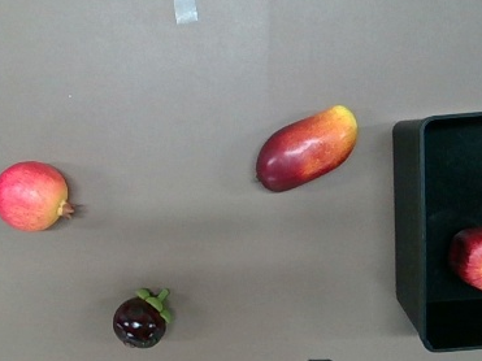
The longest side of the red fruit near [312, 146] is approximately 11 cm.
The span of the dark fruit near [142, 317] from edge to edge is 7 cm.
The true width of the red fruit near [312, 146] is 6 cm.
